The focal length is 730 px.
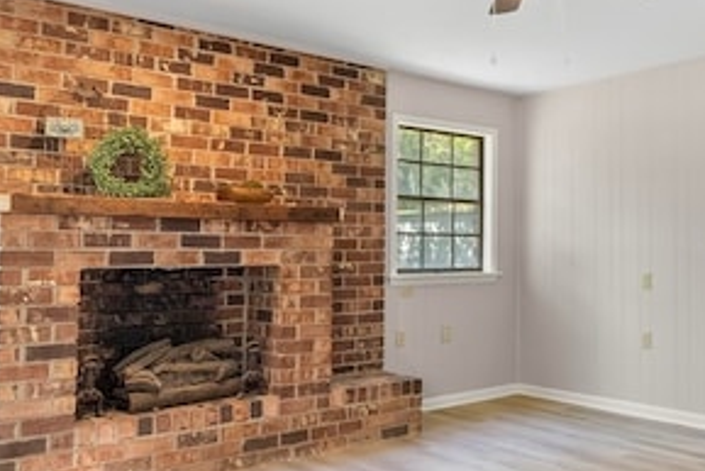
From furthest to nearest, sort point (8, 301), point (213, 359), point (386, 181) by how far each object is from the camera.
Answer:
point (386, 181) → point (213, 359) → point (8, 301)

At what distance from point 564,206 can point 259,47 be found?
2.44 m

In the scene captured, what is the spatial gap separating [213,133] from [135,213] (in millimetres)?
916

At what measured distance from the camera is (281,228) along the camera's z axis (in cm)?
433

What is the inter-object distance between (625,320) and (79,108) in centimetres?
360

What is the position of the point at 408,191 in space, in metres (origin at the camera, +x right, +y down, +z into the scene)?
(0.44, -0.32, 5.55)

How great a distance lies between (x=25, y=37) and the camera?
13.7 ft

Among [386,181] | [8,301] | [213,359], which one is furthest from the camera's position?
[386,181]

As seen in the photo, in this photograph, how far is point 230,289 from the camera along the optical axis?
4.68 m

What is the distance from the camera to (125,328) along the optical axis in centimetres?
438

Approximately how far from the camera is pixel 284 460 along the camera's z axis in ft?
13.7

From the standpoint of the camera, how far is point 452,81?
18.3 feet

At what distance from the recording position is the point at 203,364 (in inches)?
166

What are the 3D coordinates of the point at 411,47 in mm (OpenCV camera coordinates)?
(397, -1152, 4745)

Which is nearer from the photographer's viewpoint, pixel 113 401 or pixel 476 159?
pixel 113 401

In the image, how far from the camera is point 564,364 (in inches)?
215

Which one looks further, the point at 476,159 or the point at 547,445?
the point at 476,159

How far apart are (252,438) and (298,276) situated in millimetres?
928

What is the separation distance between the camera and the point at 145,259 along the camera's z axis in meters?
3.91

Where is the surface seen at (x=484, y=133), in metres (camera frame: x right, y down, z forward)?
(1.06, -0.80, 5.84)

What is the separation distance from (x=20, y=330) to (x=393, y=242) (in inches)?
97.6

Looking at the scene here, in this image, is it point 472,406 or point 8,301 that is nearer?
point 8,301

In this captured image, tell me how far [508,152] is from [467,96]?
0.58m
